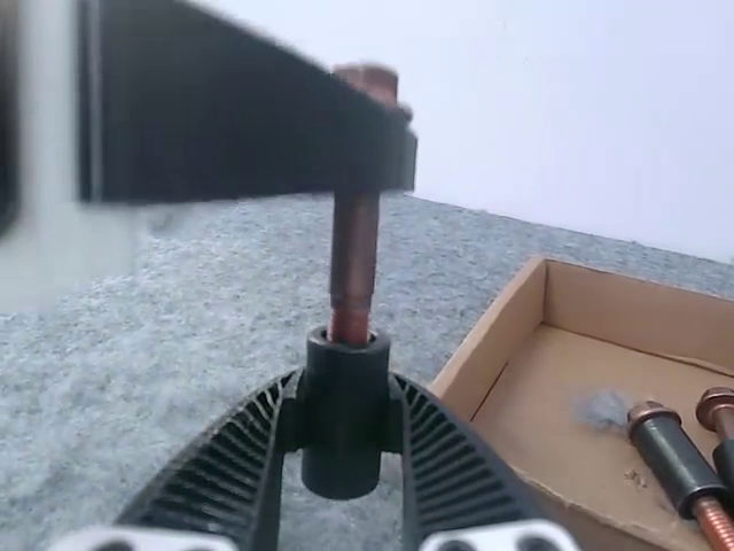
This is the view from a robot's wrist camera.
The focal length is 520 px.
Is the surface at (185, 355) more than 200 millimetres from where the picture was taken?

Yes

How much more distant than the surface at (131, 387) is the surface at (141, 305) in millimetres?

61 millimetres

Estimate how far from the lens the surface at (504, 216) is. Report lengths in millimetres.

423 millimetres

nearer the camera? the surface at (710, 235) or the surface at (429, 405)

The surface at (429, 405)

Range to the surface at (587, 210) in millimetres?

401 millimetres

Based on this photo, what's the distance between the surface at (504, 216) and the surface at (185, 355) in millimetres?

275 millimetres

